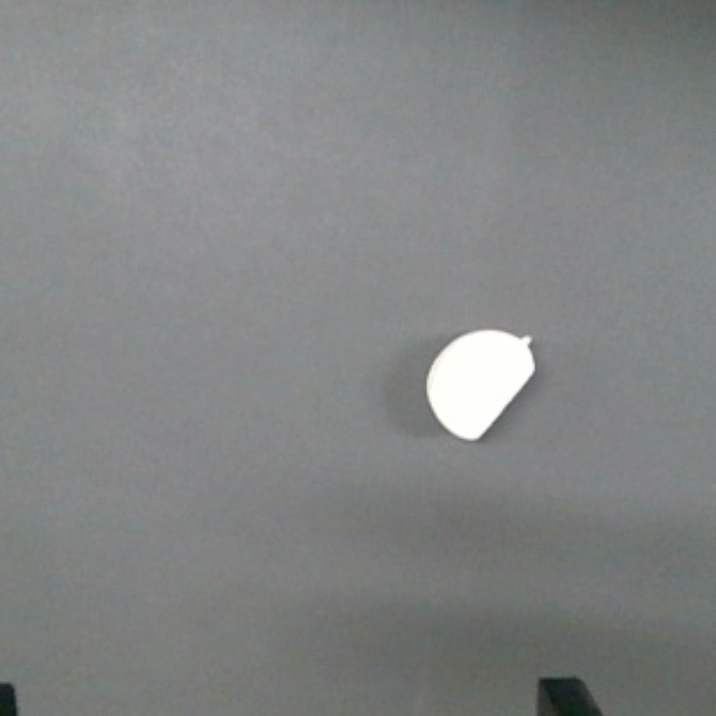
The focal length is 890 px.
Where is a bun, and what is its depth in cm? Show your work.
Position in the image: (478, 384)
Opposite edges: (438, 421), (512, 333)
Apparent size = √((512 − 438)² + (421 − 333)²) = 115 px
True size ≈ 6.3 cm
Depth = focal length × true size / apparent size = 890 × 6.3 / 115 = 48.8 cm
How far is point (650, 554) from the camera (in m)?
0.53
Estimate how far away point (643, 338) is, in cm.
51.1
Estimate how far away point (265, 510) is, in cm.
52.9
